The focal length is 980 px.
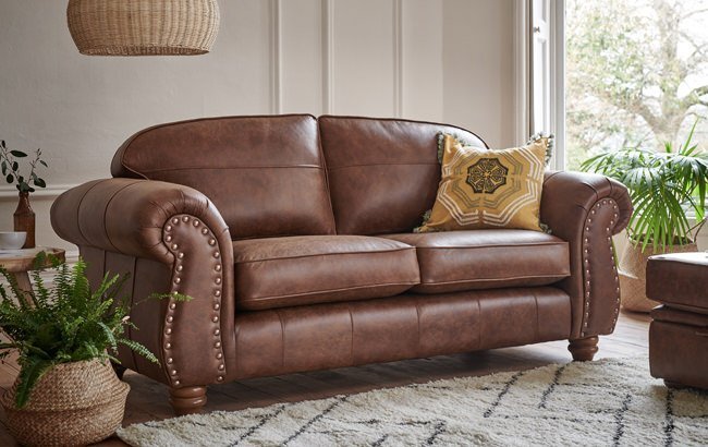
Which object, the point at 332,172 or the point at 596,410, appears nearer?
the point at 596,410

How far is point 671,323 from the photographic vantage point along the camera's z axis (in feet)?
9.79

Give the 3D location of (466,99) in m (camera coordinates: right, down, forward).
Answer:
(0.64, -0.70, 5.60)

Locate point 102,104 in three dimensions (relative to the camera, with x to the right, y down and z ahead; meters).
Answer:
(-1.13, -0.54, 4.44)

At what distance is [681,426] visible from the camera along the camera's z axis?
263 centimetres

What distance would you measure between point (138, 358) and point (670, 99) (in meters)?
3.72

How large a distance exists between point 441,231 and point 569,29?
272 centimetres

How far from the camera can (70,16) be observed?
3480 millimetres

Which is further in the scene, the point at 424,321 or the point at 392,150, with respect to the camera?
the point at 392,150

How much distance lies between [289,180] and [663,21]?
9.76 feet

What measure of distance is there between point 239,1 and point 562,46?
6.71 ft

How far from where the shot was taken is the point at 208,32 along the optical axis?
3.60m

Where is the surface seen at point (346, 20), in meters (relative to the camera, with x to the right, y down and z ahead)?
(-0.04, -1.07, 5.16)

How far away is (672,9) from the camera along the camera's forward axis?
5.51 m

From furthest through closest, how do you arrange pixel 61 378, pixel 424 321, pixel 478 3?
pixel 478 3 > pixel 424 321 > pixel 61 378

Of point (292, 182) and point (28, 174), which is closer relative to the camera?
point (292, 182)

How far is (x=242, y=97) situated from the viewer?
15.8ft

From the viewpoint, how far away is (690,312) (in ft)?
9.62

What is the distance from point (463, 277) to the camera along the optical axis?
10.8 ft

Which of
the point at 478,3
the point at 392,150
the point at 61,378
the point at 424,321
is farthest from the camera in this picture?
the point at 478,3

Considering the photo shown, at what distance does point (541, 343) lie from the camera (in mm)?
3990

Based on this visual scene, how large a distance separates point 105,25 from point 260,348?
1.29 metres

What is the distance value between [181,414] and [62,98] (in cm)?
200
